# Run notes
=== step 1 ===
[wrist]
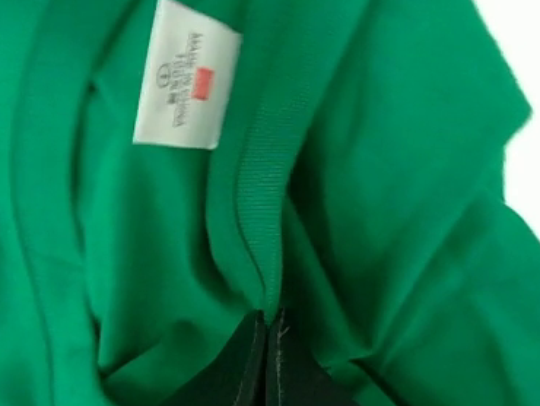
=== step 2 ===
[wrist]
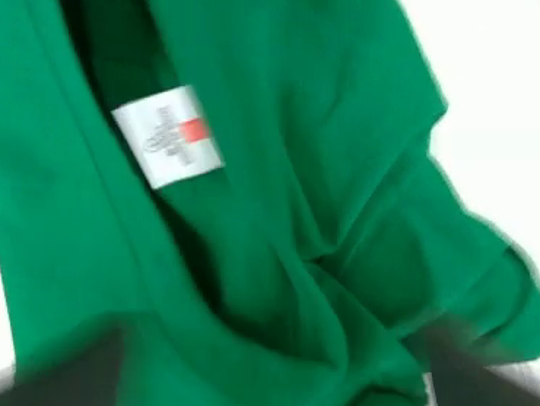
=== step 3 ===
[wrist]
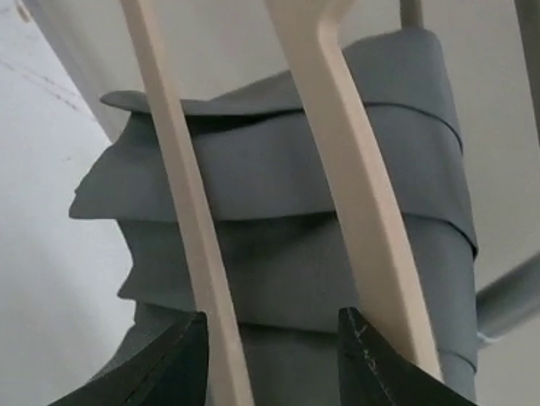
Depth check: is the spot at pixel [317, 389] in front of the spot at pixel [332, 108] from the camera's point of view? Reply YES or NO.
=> NO.
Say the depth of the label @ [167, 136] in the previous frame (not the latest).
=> 198 millimetres.
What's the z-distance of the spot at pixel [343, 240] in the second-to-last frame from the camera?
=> 222 millimetres.
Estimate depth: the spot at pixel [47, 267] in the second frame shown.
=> 257 millimetres.
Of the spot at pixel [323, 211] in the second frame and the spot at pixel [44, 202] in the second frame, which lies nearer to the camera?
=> The spot at pixel [323, 211] in the second frame.
